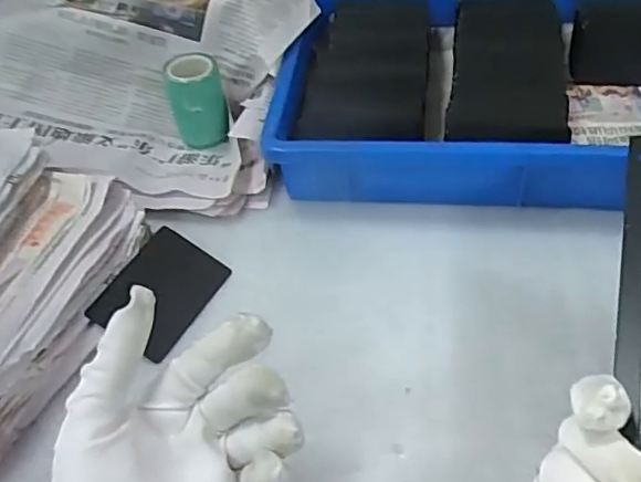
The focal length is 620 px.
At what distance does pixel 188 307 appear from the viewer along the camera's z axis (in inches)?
15.66

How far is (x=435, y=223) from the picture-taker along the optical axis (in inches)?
17.35

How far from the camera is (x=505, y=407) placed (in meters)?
0.354

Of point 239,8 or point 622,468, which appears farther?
point 239,8

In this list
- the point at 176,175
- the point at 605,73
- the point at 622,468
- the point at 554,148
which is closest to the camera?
the point at 622,468

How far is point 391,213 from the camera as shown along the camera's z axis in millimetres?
449

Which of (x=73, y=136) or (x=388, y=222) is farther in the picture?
(x=73, y=136)

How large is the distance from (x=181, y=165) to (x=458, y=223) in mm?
219

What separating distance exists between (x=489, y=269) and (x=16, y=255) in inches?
11.78

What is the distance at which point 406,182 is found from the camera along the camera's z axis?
442mm

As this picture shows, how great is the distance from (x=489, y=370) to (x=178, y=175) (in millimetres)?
270

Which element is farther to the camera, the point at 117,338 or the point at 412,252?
the point at 412,252

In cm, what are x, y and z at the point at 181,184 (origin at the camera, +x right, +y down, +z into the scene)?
(-10.5, -4.3, 46.8)

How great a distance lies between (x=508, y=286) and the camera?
405 millimetres

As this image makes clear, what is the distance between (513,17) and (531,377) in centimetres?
32.5

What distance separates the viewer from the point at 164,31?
0.508 meters

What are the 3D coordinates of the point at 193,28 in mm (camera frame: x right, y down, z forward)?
(-104, -174, 505)

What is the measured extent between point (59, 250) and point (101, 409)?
0.150m

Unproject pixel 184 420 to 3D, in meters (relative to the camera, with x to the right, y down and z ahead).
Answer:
(-0.063, 0.083, 0.285)

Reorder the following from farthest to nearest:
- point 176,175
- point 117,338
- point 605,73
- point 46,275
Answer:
point 605,73, point 176,175, point 46,275, point 117,338

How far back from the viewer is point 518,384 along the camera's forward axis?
36.3 centimetres

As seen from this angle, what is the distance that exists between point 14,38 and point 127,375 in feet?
1.183

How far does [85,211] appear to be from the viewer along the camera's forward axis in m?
0.400
